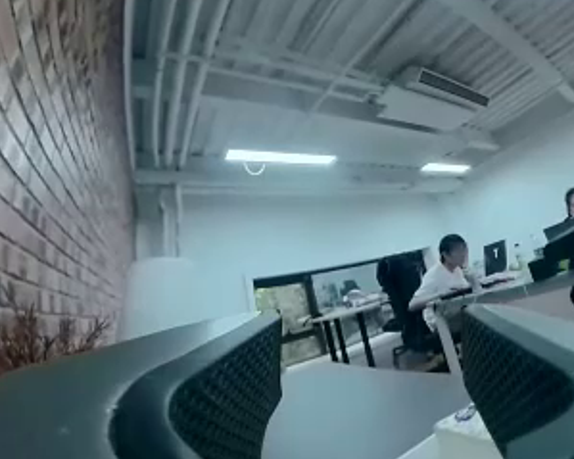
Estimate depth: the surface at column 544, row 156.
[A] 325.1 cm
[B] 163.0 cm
A
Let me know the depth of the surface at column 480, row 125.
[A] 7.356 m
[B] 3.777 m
B
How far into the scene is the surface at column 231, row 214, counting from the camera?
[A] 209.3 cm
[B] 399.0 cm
B
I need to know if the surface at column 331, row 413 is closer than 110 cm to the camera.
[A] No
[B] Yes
B
